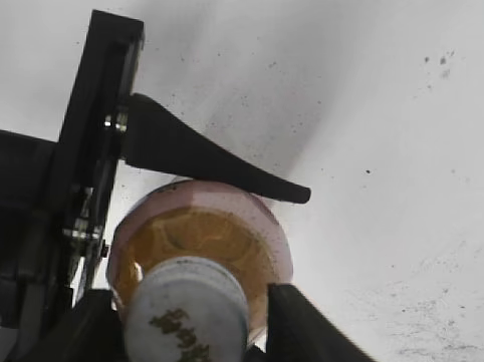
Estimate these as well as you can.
the white cap sideways distance from gripper: left 1 mm
remaining end effector advance to the bottle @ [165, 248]: 24 mm
left-right and up-down from the gripper's centerline to the bottle: left 7 mm; up 9 mm
